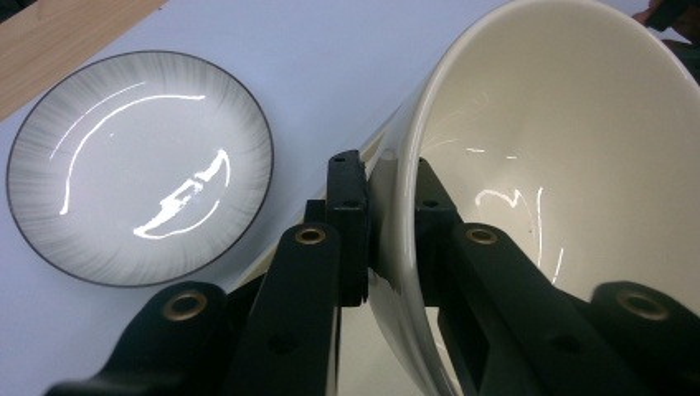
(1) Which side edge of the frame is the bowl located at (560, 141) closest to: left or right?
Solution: right
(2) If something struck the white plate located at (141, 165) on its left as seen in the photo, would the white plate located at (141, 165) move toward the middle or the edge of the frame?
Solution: the middle
